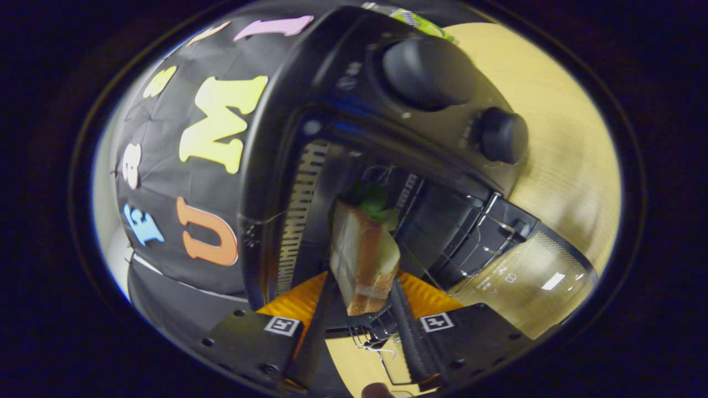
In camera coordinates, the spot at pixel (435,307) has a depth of 0.074 m.
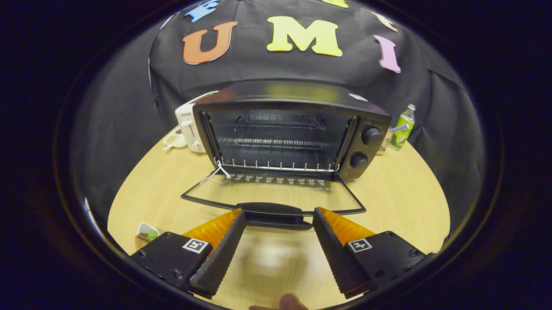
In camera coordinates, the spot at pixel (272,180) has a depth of 0.334 m.
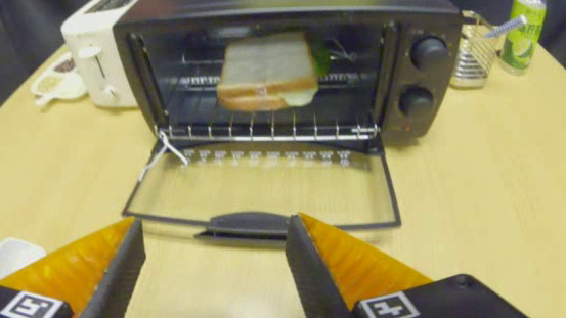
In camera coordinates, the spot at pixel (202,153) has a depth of 0.376 m.
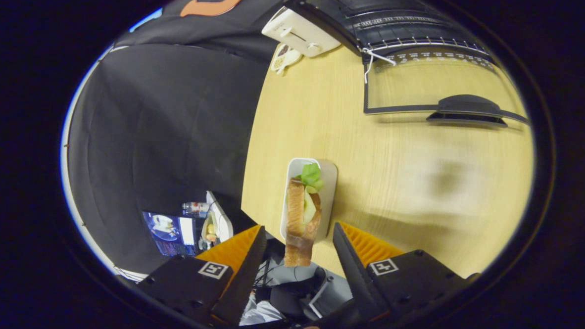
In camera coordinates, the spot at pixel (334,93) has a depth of 0.295 m.
